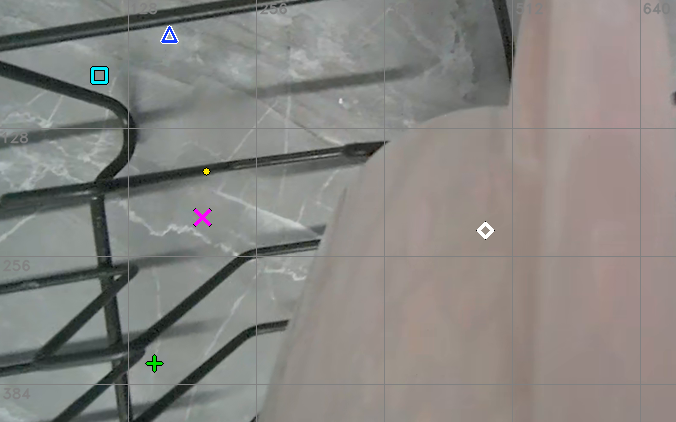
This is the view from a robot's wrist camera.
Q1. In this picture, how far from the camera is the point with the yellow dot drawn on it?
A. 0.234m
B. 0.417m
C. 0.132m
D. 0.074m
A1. A.

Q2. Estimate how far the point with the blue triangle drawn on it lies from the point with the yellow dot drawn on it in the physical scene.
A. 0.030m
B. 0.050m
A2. B.

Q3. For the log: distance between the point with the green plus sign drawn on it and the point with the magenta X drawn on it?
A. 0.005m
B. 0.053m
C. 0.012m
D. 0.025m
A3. B.

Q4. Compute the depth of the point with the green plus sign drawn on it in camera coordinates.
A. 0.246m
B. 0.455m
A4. A.

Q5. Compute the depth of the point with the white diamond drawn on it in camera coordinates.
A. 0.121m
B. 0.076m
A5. B.

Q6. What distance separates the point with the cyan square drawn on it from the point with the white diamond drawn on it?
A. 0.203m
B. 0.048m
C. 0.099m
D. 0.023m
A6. A.

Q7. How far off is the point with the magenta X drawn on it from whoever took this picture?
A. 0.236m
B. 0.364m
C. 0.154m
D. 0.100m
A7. A.

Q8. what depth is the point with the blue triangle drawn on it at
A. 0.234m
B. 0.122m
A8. A.

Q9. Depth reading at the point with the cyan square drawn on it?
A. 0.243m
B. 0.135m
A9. A.

